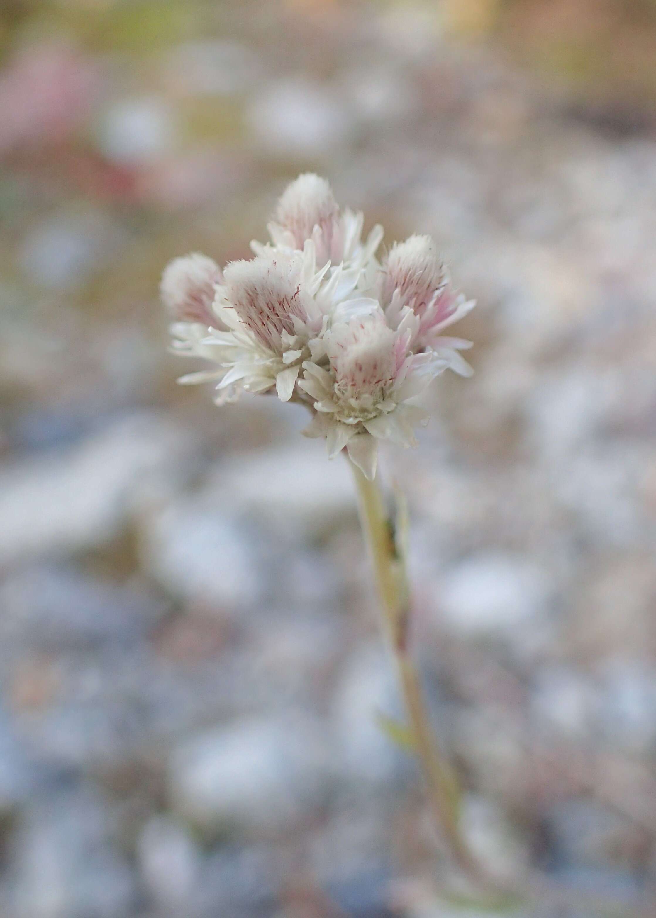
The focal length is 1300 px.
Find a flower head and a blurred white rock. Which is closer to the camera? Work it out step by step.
Flower head: pixel (323, 322), depth ≈ 10.4 cm
Blurred white rock: pixel (250, 774), depth ≈ 15.3 cm
Comparison: 10.4 < 15.3
Closer to the camera: flower head
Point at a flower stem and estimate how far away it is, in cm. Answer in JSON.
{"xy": [408, 669], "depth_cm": 12.2}
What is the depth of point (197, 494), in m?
0.198
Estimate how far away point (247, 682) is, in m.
0.170
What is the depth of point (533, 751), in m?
0.156
